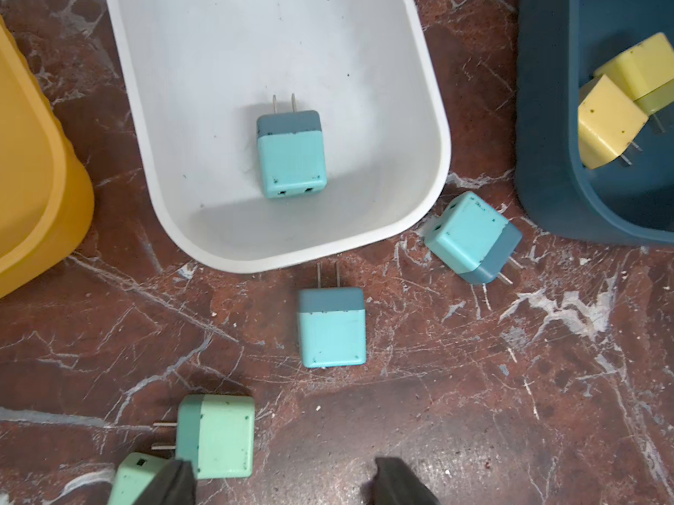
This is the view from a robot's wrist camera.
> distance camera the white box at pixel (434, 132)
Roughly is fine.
Roughly 22 cm.
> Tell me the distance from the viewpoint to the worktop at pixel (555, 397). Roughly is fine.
It's roughly 28 cm from the lens.
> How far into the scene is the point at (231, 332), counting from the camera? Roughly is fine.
The camera is 24 cm from the point at (231, 332).
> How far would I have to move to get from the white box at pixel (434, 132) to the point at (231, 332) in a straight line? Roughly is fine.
Roughly 17 cm.
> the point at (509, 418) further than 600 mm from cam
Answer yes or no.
no
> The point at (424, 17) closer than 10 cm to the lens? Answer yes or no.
no
